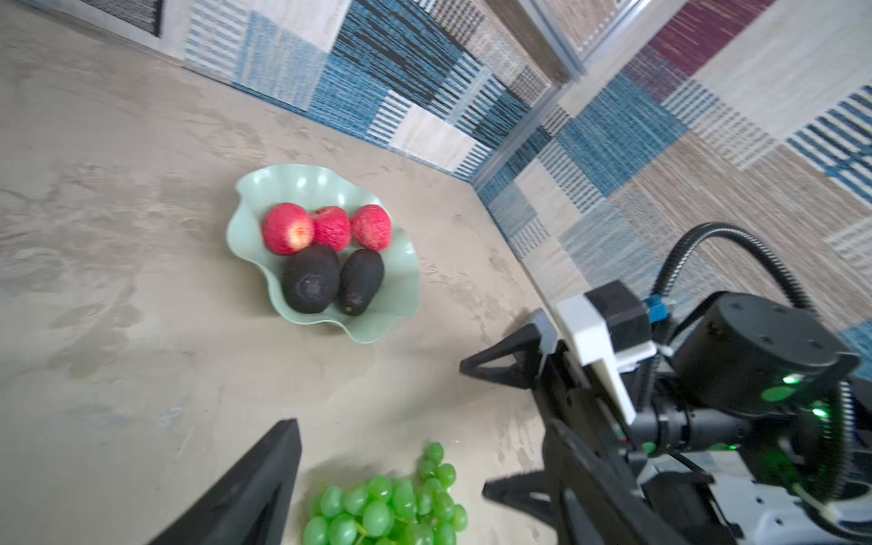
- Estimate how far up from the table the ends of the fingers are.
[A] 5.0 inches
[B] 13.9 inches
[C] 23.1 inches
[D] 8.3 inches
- [D] 8.3 inches
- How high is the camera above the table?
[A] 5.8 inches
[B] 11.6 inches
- [B] 11.6 inches
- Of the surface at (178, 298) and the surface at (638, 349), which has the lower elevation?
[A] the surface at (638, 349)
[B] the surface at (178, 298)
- [B] the surface at (178, 298)
